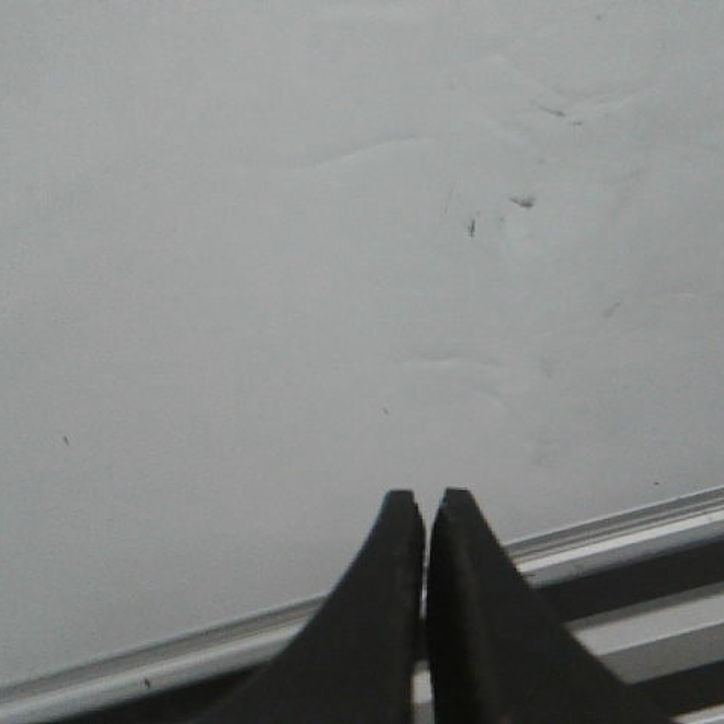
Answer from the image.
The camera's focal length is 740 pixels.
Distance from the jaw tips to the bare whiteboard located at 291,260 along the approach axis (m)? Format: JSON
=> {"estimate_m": 0.134}
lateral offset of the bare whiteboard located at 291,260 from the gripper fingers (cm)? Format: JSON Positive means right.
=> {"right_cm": -4.1}
